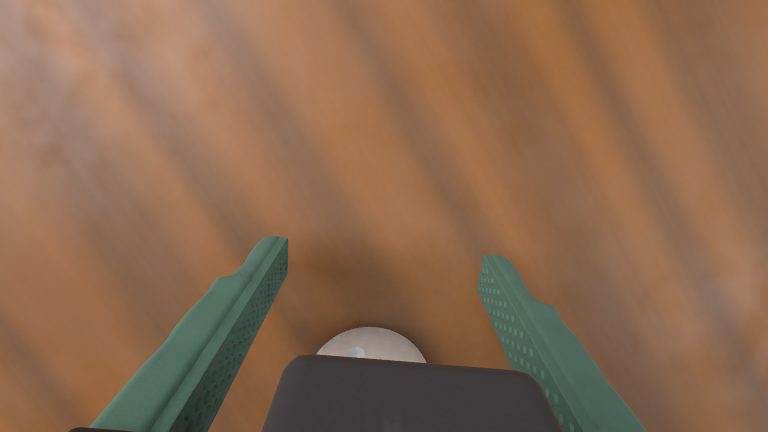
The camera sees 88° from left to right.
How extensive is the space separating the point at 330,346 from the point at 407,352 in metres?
0.035

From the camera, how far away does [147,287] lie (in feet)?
0.595

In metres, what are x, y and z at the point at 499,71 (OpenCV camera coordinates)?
(0.052, -0.065, 0.180)

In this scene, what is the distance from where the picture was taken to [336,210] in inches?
7.19

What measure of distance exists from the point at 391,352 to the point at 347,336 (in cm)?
2.5

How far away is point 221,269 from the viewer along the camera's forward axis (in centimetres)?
18.3

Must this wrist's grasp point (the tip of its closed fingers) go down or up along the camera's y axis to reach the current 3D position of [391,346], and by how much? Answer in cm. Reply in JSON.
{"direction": "down", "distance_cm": 3.5}

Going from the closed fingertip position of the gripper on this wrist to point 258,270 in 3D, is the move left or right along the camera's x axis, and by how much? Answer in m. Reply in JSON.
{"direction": "left", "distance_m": 0.043}

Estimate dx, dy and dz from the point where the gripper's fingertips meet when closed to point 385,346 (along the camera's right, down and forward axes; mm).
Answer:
(0, 35, 0)

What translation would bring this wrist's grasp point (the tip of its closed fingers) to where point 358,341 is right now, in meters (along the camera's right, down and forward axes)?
(-0.011, 0.034, 0.004)

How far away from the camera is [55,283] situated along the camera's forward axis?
0.586 feet

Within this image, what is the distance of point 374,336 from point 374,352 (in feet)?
0.050

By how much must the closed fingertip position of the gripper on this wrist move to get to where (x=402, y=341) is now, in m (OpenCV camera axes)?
(0.008, 0.037, 0.013)

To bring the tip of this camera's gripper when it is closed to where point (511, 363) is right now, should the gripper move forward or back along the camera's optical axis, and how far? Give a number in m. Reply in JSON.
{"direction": "back", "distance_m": 0.043}

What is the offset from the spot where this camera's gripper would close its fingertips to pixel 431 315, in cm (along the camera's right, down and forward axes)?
(2.3, 2.8, 2.4)

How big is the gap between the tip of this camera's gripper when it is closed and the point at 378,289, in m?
0.026

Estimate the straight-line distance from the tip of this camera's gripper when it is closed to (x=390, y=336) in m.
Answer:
0.036

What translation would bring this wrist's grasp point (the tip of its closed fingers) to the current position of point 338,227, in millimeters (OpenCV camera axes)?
(-21, -15, 16)

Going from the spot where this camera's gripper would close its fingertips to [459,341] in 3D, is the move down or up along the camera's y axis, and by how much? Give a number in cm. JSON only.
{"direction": "down", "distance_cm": 4.1}

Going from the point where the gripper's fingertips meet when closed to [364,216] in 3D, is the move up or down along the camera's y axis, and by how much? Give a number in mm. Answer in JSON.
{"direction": "up", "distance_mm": 20}
